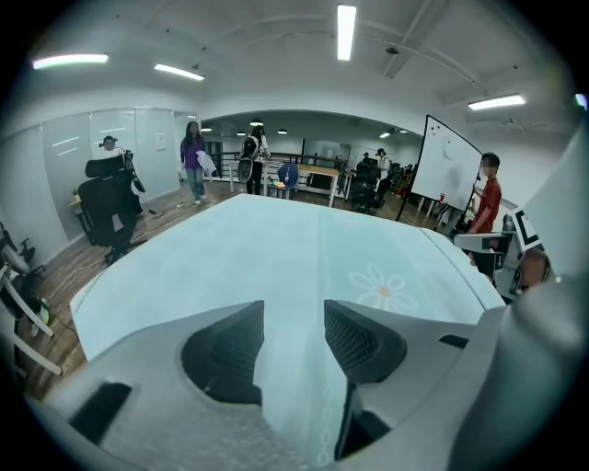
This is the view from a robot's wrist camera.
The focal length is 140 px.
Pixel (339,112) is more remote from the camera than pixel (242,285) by 233 centimetres.
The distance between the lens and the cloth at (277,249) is 34 centimetres.
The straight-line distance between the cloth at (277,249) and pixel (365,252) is 24 centimetres.
